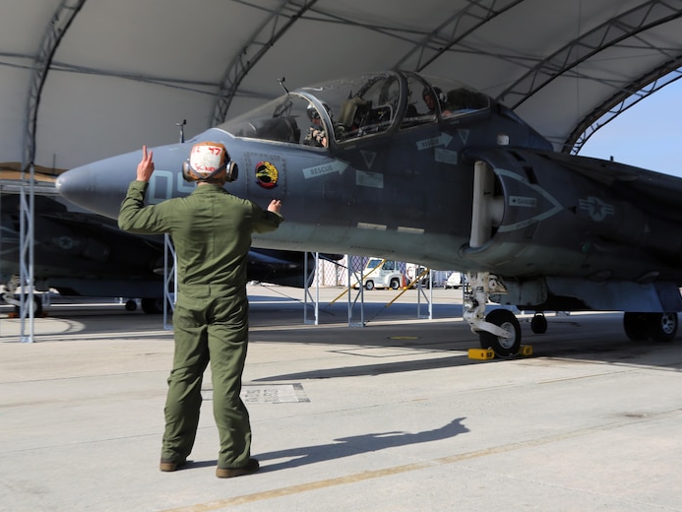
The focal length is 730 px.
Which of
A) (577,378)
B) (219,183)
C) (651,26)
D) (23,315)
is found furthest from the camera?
(651,26)

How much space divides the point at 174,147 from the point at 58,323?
11.0 metres

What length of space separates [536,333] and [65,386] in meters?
9.58

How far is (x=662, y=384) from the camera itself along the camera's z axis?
7.33 metres

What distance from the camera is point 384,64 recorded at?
19654 mm

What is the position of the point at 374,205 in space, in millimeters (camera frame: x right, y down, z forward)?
(365, -553, 7995)

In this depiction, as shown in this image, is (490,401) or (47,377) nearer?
(490,401)

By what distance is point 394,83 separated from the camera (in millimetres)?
8132

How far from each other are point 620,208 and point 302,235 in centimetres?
480

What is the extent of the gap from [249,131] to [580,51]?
54.0 feet

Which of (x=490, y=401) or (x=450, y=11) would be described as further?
(x=450, y=11)

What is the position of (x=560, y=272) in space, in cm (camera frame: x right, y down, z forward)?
(286, 21, 953)

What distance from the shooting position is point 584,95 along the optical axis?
23.7 meters

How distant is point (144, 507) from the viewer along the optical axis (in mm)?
3410

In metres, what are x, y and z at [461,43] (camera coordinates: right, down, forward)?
(3.21, -5.68, 19.62)

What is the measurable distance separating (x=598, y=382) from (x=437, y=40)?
44.8 feet

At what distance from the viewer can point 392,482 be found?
150 inches

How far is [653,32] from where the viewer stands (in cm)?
2022

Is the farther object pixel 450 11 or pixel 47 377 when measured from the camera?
pixel 450 11

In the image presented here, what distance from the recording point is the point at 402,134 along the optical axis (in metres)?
8.23

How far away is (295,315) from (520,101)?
9.57 m

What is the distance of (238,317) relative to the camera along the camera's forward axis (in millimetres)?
3968

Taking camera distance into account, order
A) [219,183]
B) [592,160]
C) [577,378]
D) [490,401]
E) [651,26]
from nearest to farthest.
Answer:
[219,183] < [490,401] < [577,378] < [592,160] < [651,26]
